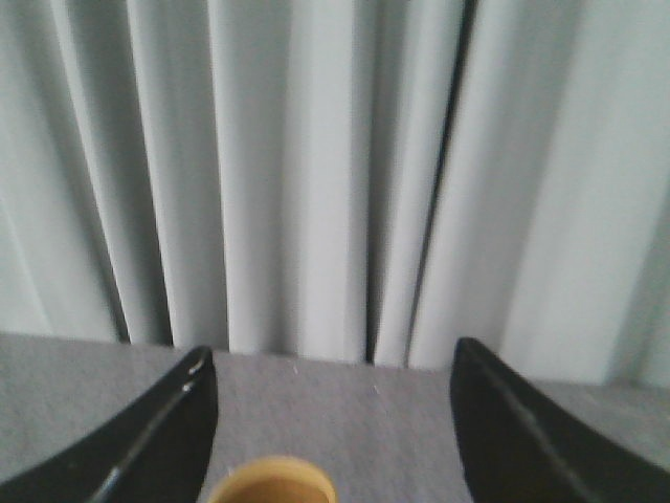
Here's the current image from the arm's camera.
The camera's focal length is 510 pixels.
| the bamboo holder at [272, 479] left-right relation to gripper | left |
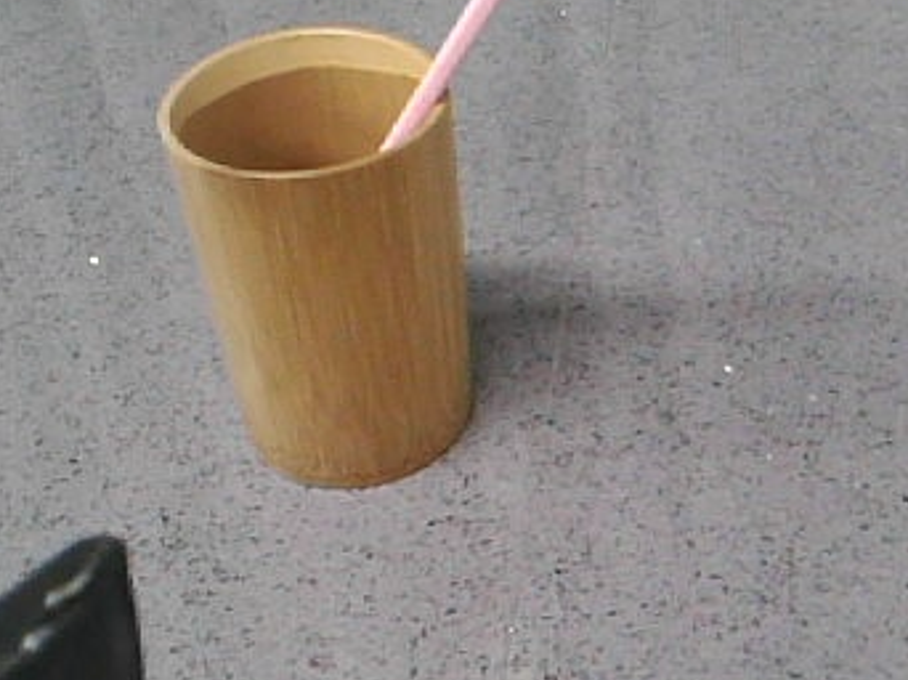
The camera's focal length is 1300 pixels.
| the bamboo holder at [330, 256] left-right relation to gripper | left |
